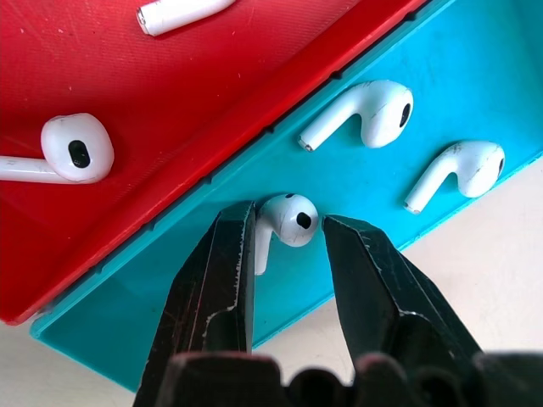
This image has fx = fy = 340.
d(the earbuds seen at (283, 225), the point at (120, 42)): 61 millimetres
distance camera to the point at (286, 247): 108 millimetres
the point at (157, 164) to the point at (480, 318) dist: 141 millimetres
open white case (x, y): Not in frame
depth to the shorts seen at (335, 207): No shorts in view
